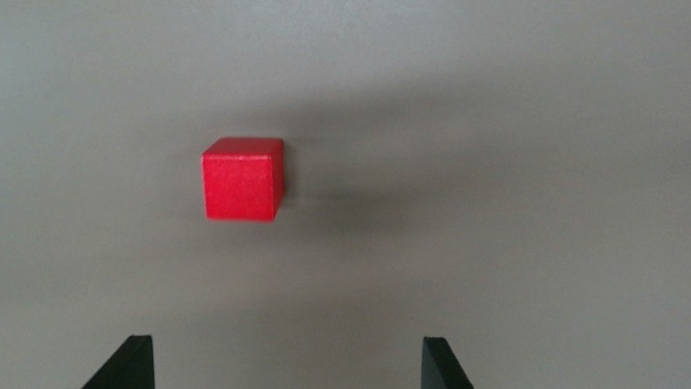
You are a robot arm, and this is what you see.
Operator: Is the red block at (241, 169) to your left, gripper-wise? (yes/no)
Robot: Yes.
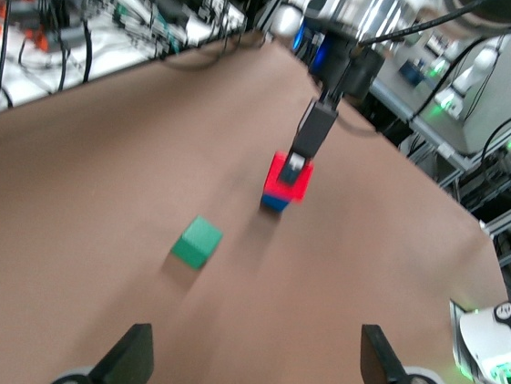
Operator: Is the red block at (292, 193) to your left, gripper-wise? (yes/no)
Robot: No.
